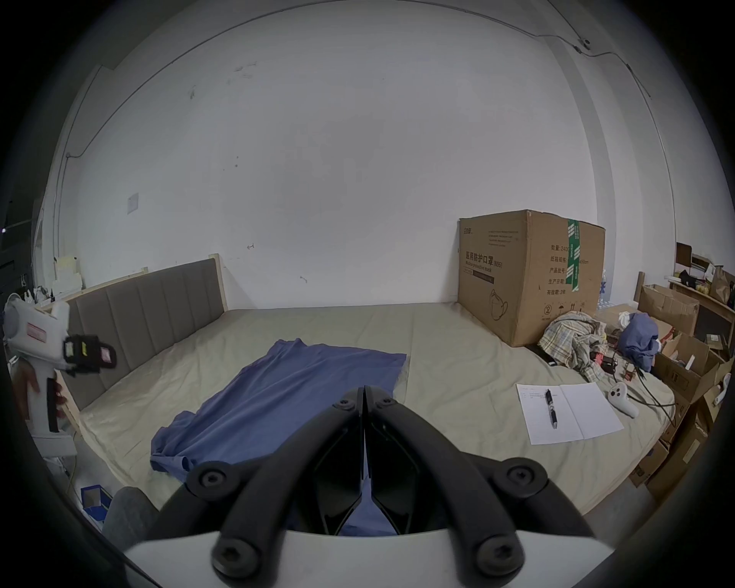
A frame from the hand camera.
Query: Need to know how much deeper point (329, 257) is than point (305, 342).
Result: approximately 0.394 meters
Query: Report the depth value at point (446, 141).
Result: approximately 1.000 meters
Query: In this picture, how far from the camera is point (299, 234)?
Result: approximately 1.173 meters
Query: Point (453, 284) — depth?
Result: approximately 1.228 meters
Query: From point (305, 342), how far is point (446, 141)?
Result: approximately 1.286 meters
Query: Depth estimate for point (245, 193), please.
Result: approximately 1.107 meters
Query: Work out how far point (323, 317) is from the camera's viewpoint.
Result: approximately 1.085 meters
